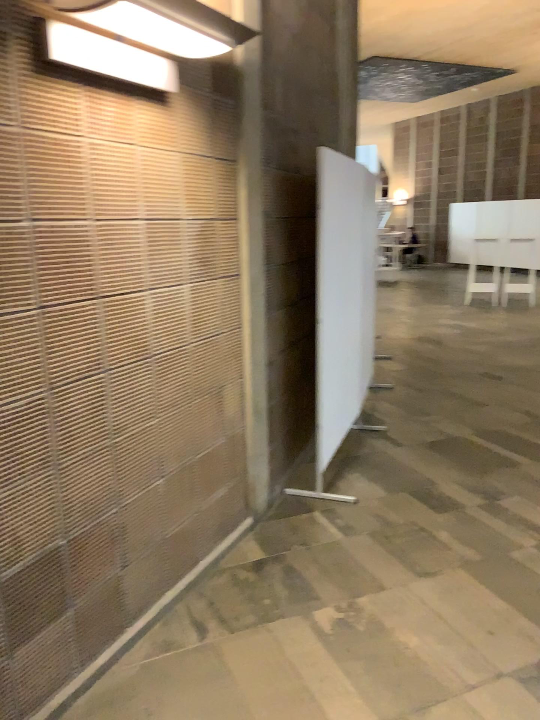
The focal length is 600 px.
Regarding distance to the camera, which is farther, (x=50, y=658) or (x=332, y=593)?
(x=332, y=593)

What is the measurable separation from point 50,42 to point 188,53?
0.44 meters

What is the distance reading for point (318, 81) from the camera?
13.4ft

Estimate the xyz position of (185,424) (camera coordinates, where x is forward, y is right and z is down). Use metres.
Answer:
(2.57, -0.36, 0.31)

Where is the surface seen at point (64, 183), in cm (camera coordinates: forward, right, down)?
(185, -63, -52)

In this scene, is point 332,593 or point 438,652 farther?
point 332,593

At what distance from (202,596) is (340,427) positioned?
176cm

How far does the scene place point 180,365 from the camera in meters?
2.51

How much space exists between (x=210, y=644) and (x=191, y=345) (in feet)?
3.87

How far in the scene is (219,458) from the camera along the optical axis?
9.43 feet

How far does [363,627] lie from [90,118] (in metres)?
2.10

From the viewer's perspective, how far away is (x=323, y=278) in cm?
351

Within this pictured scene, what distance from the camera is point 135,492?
2287mm

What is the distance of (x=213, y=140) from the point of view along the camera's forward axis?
8.56ft

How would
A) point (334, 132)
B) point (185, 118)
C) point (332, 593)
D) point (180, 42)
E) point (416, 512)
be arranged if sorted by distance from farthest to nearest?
point (334, 132), point (416, 512), point (332, 593), point (185, 118), point (180, 42)

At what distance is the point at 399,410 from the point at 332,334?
1.55m

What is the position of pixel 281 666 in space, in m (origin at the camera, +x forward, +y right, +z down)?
(2.15, 0.04, 1.13)

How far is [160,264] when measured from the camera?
7.62ft

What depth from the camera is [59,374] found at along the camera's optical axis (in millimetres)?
1891

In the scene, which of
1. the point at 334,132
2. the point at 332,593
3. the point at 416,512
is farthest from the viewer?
the point at 334,132

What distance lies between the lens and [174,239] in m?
2.40

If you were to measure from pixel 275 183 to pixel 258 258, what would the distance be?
55 centimetres

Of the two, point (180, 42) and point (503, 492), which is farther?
point (503, 492)
